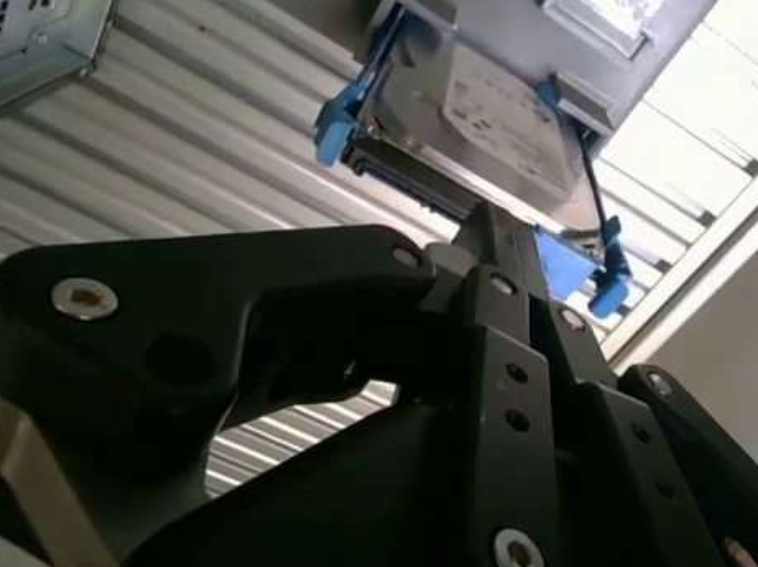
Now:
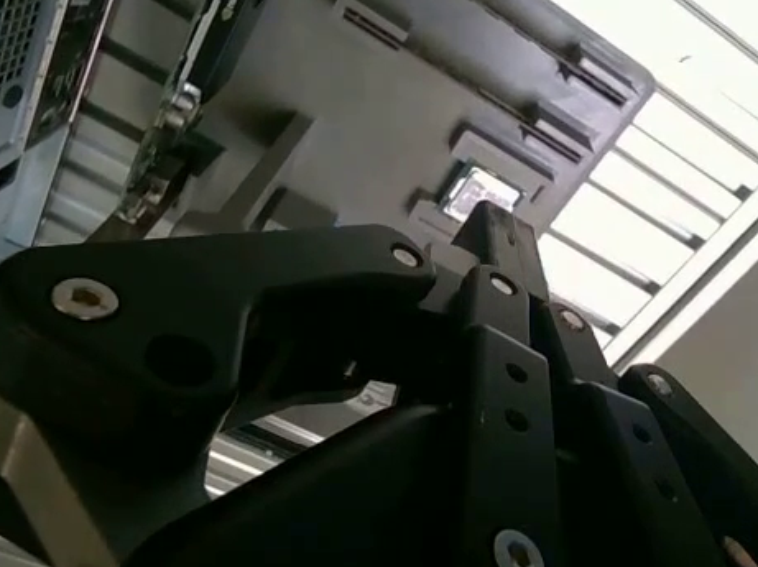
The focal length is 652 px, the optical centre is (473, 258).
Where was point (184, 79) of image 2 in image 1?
out of view
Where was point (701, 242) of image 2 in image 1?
out of view
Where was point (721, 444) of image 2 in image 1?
on the gripper
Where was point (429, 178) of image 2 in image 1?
out of view
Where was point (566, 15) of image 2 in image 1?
out of view
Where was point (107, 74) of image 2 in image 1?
out of view
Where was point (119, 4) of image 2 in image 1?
out of view
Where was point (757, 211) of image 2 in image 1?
out of view
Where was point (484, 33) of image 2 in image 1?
out of view
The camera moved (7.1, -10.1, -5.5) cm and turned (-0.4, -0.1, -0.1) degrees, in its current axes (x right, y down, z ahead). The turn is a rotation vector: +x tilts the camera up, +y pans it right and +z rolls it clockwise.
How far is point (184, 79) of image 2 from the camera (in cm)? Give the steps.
Same point in image 1: out of view, so can't triangulate
Depth ≈ 26.3 cm
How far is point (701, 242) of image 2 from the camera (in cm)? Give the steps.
Same point in image 1: out of view, so can't triangulate
Depth ≈ 39.3 cm
